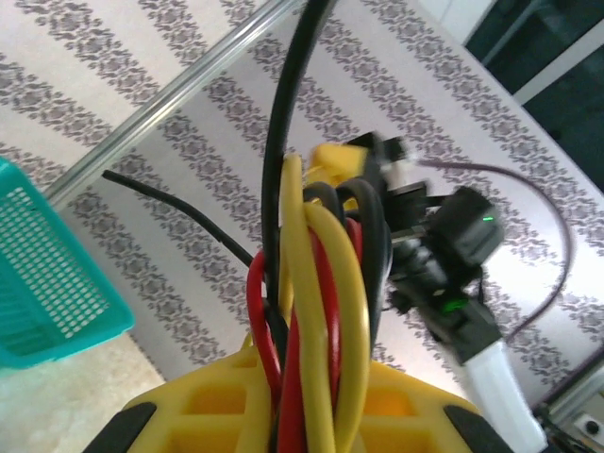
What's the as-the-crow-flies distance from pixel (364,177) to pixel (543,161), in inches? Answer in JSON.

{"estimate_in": 27.3}

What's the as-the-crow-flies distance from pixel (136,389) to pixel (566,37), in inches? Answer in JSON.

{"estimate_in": 101.6}

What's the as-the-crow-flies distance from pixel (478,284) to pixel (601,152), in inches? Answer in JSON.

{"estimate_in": 114.0}

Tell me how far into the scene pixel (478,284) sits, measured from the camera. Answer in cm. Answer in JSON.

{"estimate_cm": 37.9}

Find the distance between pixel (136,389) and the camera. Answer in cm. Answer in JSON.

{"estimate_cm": 64.0}

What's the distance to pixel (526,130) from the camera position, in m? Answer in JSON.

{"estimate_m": 0.788}

